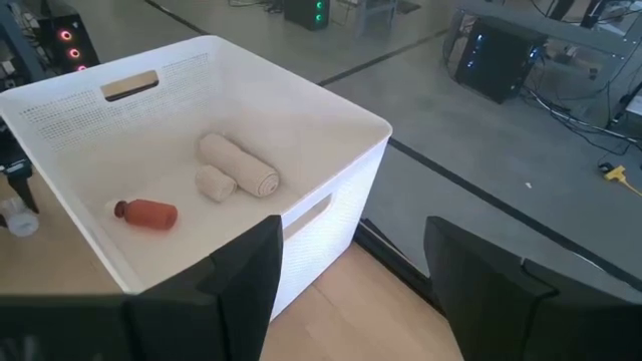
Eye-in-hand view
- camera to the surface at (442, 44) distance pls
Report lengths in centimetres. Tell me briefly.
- The camera is separated from the surface at (442, 44) by 318.5 centimeters.
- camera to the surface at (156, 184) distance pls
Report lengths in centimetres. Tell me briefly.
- The camera is separated from the surface at (156, 184) by 57.0 centimeters.
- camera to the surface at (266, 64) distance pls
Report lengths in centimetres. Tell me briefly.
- The camera is separated from the surface at (266, 64) by 46.8 centimeters.
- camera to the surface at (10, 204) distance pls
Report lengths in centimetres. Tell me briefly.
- The camera is separated from the surface at (10, 204) by 48.5 centimeters.
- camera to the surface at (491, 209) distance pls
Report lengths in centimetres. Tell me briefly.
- The camera is separated from the surface at (491, 209) by 169.7 centimeters.
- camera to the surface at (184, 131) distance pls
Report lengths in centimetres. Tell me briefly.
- The camera is separated from the surface at (184, 131) by 58.9 centimeters.
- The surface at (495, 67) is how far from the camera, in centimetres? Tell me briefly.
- The range from the camera to the surface at (495, 67) is 239.7 centimeters.
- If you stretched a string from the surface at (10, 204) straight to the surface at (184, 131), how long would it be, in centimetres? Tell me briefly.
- The 3D distance between the surface at (10, 204) and the surface at (184, 131) comes to 27.3 centimeters.
